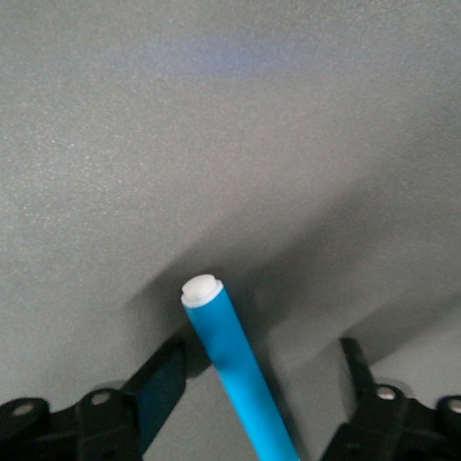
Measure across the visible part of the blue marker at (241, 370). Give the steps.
Physical size ≈ 1.5 cm
Edges: (221, 380), (259, 363)
Size in the image = √((259 - 221)² + (380 - 363)²) = 42 px
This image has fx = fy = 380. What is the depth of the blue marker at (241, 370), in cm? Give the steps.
Depth = focal length · physical size / size in the image = 380 · 1.5 / 42 = 13.6 cm
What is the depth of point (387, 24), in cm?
11.4
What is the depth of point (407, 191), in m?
0.131
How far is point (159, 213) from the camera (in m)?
0.128
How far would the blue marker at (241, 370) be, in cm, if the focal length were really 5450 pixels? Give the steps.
Depth = focal length · physical size / size in the image = 5450 · 1.5 / 42 = 194.6 cm
